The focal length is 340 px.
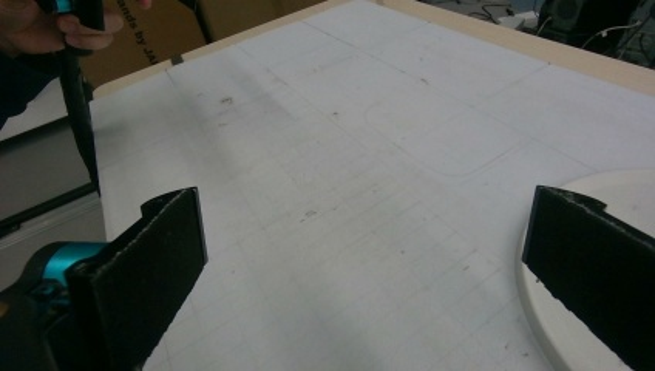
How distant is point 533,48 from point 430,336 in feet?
1.29

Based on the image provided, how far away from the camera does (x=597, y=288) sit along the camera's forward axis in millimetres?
68

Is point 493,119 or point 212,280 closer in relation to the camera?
point 212,280

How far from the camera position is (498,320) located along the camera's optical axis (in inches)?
8.02

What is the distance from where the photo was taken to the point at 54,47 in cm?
30.1

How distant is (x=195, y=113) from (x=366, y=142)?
0.23 metres

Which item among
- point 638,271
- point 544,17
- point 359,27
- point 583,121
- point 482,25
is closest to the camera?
point 638,271

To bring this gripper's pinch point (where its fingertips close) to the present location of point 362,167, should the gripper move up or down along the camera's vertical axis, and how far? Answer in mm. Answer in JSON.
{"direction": "up", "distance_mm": 23}

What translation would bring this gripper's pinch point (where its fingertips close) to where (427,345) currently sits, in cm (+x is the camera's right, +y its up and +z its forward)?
(5.1, -9.0, 8.8)

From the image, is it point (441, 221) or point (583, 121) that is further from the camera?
point (583, 121)

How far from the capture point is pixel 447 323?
0.680 ft

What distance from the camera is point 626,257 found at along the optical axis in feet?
0.20

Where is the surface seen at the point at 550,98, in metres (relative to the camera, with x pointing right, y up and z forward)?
(0.231, 0.090, 0.344)

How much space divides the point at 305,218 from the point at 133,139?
265 millimetres

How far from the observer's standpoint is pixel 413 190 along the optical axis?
286mm

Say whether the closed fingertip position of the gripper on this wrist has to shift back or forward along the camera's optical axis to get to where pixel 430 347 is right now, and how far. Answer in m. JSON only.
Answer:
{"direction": "forward", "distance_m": 0.087}

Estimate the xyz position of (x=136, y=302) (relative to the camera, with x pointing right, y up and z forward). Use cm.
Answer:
(-3.6, -2.2, 6.3)

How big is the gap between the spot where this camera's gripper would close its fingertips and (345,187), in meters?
0.19

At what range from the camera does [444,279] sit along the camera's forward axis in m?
0.23

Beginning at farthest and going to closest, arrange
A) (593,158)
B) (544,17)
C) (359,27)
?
(544,17)
(359,27)
(593,158)

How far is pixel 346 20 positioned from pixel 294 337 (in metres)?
0.52

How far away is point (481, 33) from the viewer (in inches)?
18.48

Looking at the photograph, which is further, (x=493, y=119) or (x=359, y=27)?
(x=359, y=27)

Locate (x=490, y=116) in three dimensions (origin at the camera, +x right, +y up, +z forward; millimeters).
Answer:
(165, 69, 338)

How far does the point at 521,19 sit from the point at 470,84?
1.72m

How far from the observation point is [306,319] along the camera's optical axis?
0.22 m

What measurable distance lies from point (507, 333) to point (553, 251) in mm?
153
